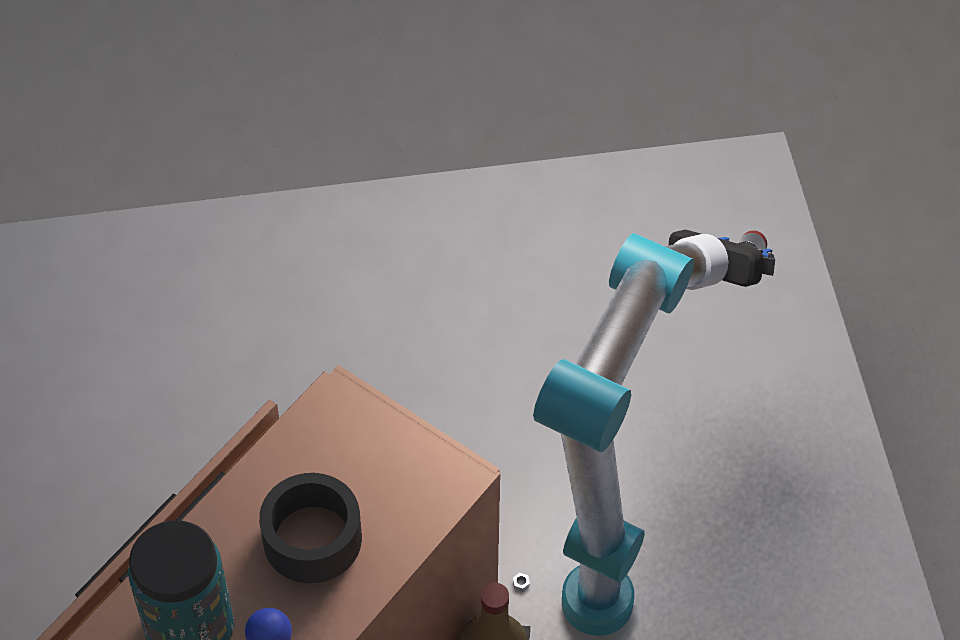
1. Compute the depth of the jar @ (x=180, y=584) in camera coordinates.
The image puts the jar @ (x=180, y=584) at a depth of 1.88 m.
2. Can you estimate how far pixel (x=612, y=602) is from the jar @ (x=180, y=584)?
Between the jar @ (x=180, y=584) and pixel (x=612, y=602), the distance is 0.74 m.
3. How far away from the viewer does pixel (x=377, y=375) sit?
The z-distance from the camera to pixel (x=377, y=375) is 2.71 m.
